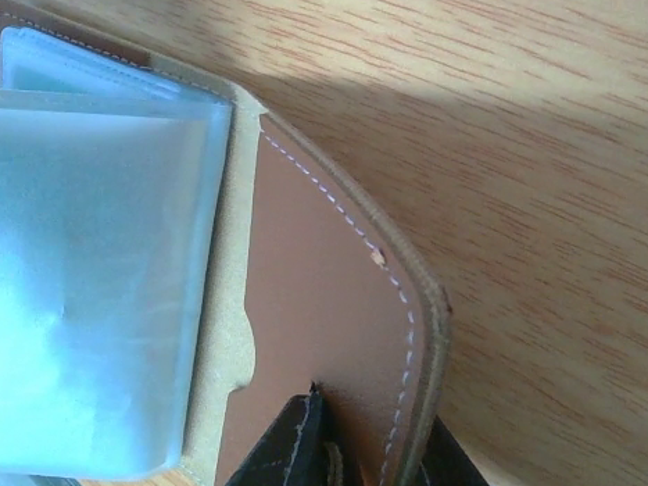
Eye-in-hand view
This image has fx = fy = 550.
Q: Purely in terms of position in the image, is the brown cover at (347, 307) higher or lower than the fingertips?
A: higher
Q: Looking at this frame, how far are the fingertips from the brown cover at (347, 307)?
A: 0.9 inches
